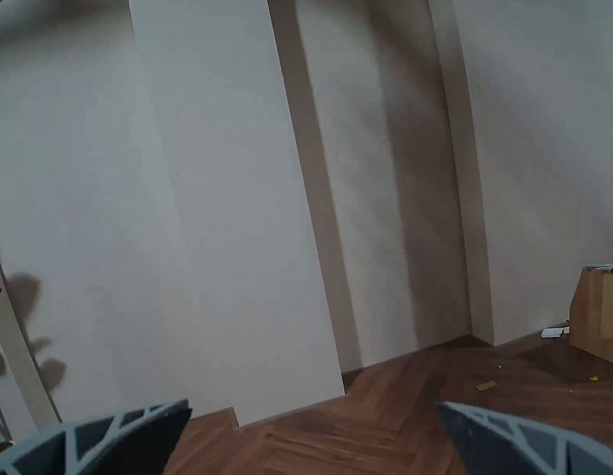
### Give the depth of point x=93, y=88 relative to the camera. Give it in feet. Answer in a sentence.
The distance from the camera to point x=93, y=88 is 5.0 feet.

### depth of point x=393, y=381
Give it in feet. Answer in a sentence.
Along the camera's viewing axis, point x=393, y=381 is 5.4 feet out.

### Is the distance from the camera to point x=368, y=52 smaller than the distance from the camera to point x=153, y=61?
No

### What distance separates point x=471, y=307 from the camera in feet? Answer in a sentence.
Measured from the camera, point x=471, y=307 is 6.3 feet away.

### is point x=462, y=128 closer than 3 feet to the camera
No

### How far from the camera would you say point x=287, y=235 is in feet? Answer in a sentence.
Point x=287, y=235 is at a depth of 5.0 feet.

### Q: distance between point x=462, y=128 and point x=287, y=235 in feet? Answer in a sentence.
The real-world distance between point x=462, y=128 and point x=287, y=235 is approximately 3.1 feet.

